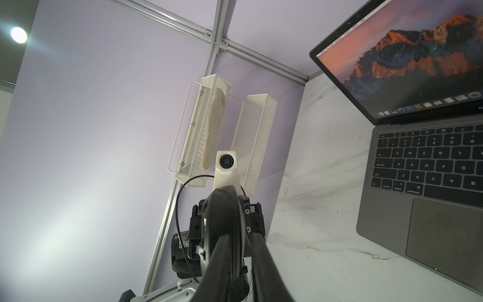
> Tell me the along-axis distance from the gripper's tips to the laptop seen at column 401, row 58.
20.0 centimetres
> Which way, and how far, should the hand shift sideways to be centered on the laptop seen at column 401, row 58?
right by 22.4 centimetres
